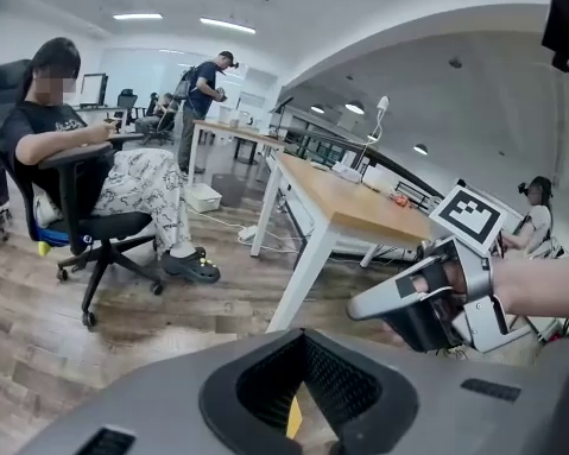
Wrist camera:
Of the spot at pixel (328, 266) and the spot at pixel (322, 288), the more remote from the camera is the spot at pixel (328, 266).
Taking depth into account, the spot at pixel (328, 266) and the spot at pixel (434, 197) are 4.4 feet apart.
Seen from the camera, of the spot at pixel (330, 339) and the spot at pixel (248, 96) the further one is the spot at pixel (248, 96).
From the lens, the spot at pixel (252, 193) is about 7.7 feet away.
